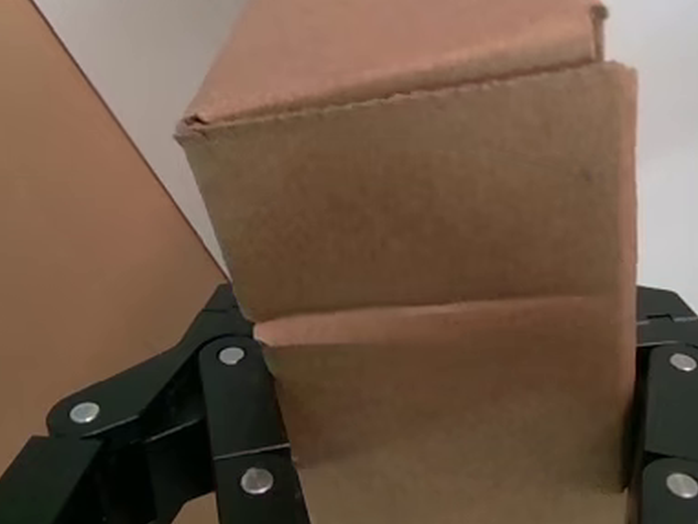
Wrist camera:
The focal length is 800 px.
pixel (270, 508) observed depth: 96 millimetres
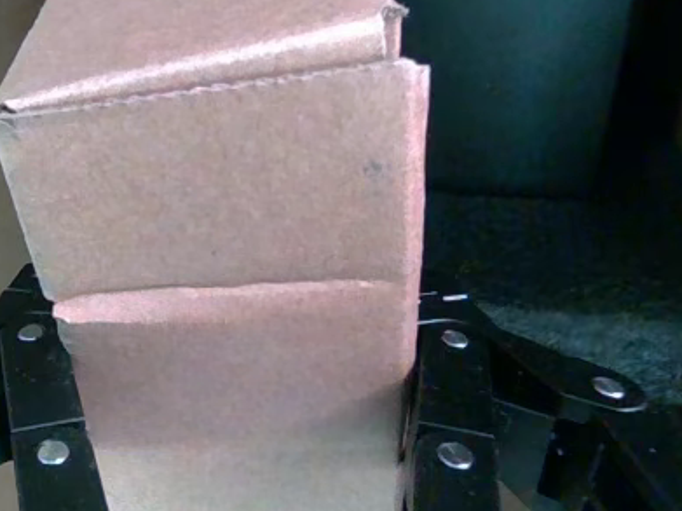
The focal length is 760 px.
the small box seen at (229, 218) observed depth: 113 millimetres
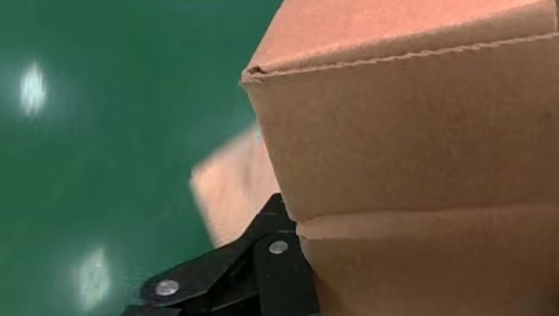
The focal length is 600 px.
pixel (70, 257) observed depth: 653 millimetres
